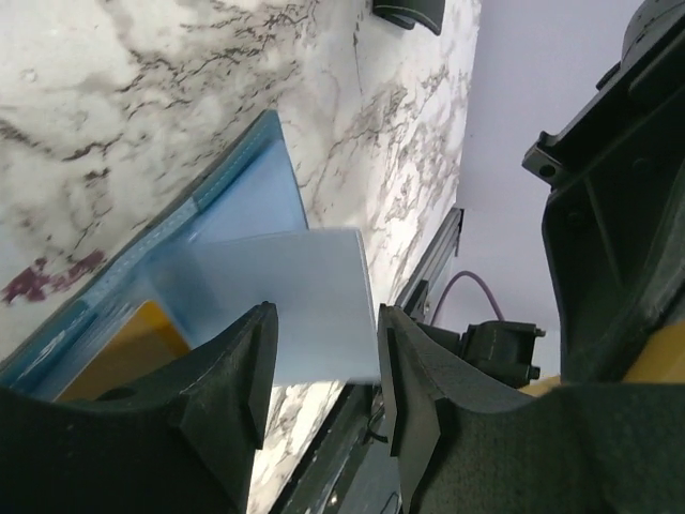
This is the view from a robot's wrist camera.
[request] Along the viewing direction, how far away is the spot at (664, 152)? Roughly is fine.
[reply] 5 inches from the camera.
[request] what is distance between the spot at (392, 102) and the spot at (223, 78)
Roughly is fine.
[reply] ~7 inches
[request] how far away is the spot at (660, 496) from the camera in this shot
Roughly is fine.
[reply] It's about 1 inch away.
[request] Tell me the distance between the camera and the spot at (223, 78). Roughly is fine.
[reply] 6 inches, roughly.
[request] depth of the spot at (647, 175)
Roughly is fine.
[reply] Around 6 inches.
